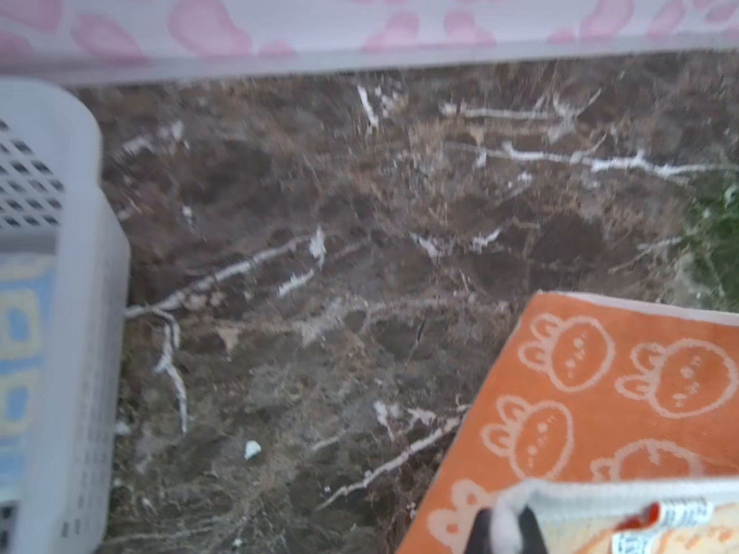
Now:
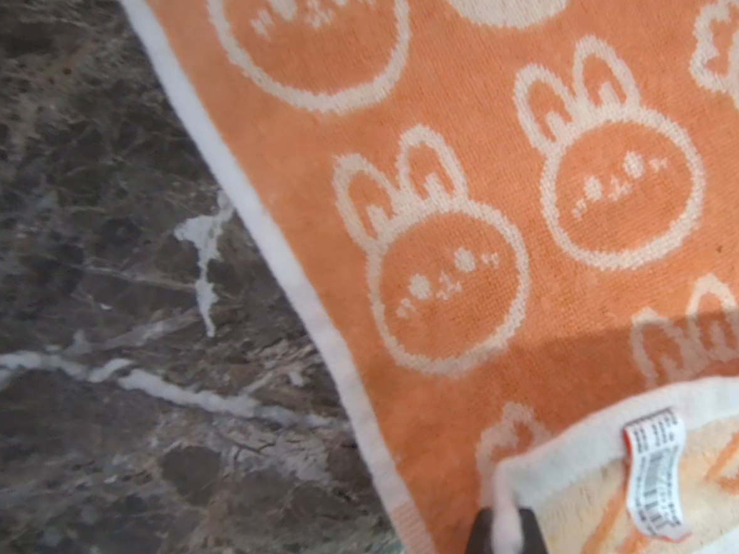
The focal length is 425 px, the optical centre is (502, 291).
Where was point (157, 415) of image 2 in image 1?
out of view
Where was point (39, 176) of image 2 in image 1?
out of view
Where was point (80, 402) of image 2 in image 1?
out of view
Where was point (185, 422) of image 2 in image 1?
out of view
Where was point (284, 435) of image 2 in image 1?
out of view
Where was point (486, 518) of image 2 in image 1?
on the gripper
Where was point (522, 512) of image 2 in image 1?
on the gripper
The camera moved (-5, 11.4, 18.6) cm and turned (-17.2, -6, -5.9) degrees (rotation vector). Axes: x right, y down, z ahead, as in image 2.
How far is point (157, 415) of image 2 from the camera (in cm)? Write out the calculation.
Same point in image 1: out of view, so can't triangulate
Depth by eye ≈ 12.4 cm
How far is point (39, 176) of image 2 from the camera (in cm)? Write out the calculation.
Same point in image 1: out of view, so can't triangulate
Depth by eye ≈ 12.1 cm
